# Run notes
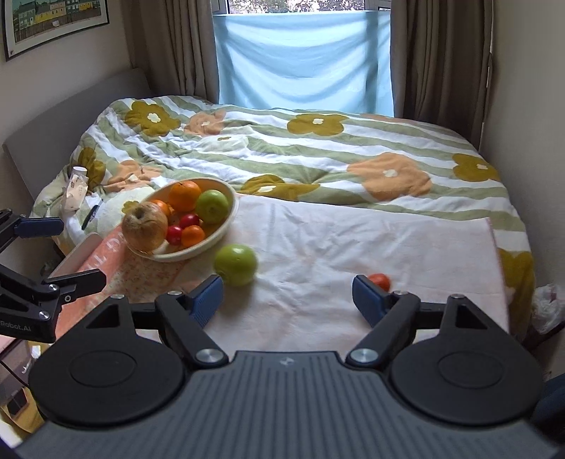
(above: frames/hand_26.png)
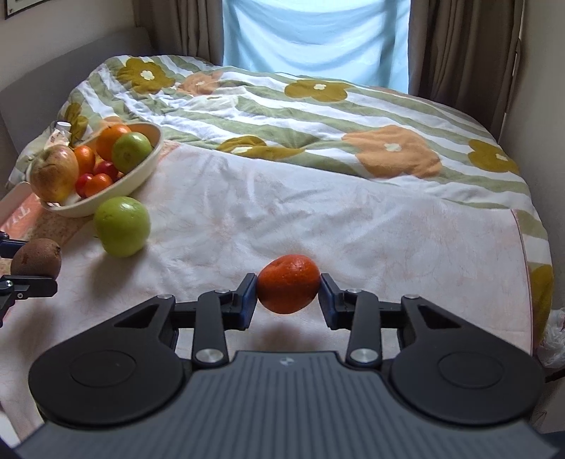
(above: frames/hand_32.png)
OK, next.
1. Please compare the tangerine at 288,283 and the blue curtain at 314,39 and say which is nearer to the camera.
The tangerine, it seems.
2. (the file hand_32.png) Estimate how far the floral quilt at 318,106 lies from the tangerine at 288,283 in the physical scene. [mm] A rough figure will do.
Around 861 mm.
